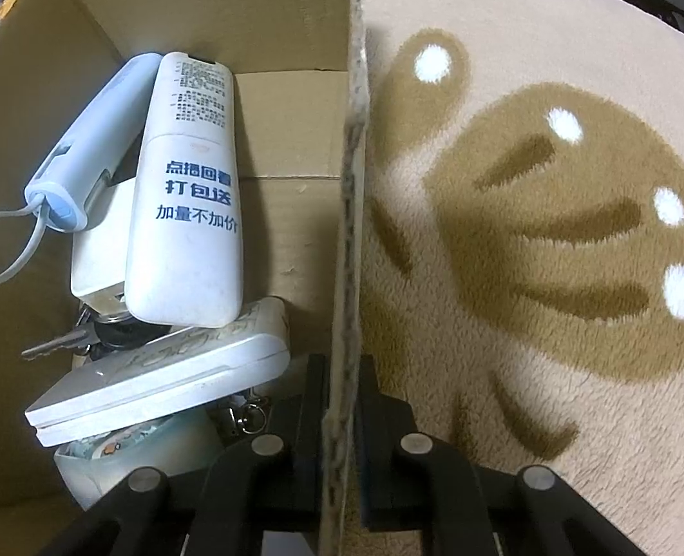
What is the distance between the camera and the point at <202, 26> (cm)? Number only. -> 16.0
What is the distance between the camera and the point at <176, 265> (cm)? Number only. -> 11.7
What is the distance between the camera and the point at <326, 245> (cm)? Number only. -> 16.7
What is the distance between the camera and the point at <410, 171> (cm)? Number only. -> 17.6
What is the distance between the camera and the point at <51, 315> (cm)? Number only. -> 14.6
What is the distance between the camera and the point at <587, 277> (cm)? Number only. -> 15.4
